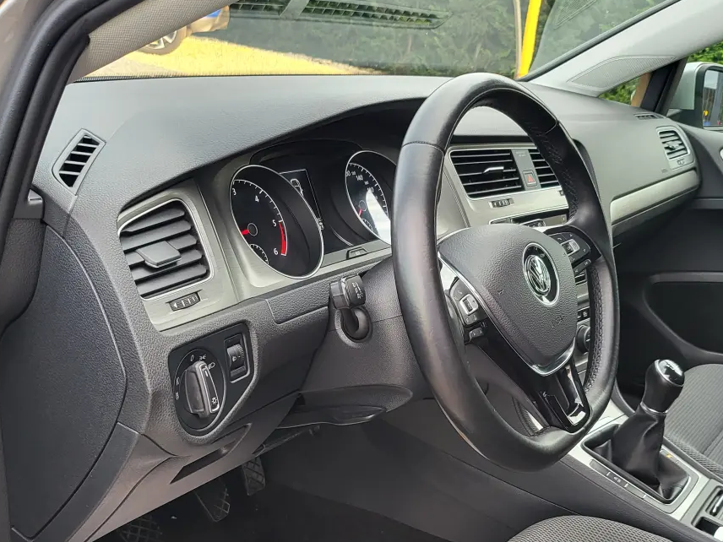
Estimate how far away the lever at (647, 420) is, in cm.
113.1
